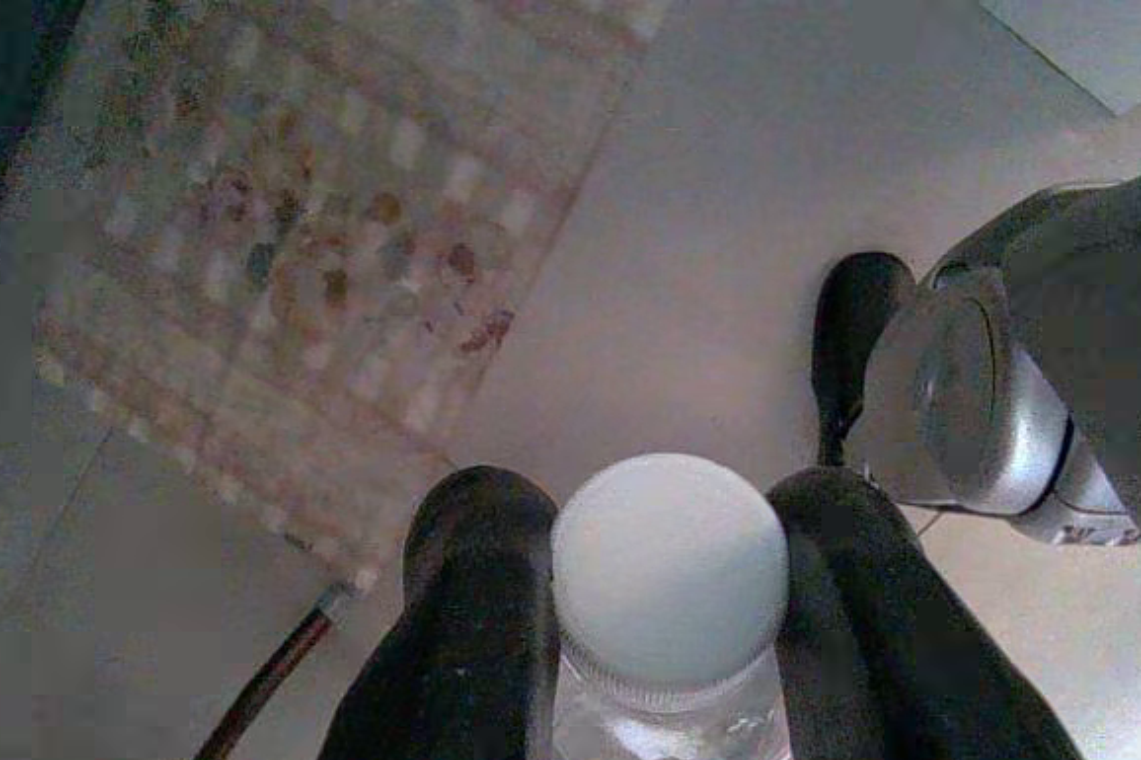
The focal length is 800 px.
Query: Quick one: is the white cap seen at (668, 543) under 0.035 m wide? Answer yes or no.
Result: yes
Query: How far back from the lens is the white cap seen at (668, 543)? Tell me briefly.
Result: I'd estimate 0.085 m.
